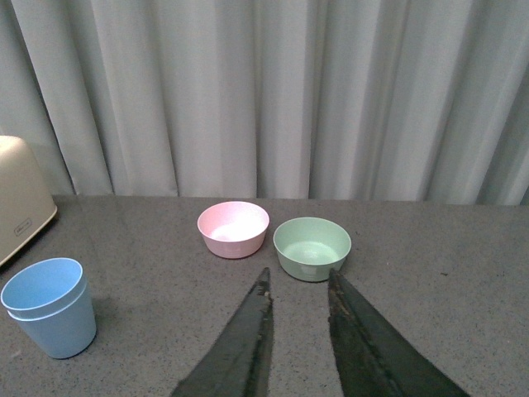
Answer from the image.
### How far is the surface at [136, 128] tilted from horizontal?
81 deg.

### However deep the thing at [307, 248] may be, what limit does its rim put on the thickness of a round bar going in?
113 mm.

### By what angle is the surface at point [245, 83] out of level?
87 deg.

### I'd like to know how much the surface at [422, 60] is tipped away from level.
87 deg.

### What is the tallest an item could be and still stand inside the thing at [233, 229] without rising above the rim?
46 mm.

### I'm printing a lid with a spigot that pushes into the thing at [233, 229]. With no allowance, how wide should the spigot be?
119 mm.

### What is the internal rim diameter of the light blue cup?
70 mm.

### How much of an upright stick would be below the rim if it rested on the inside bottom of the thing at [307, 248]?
44 mm.

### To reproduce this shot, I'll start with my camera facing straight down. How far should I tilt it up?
61 deg.

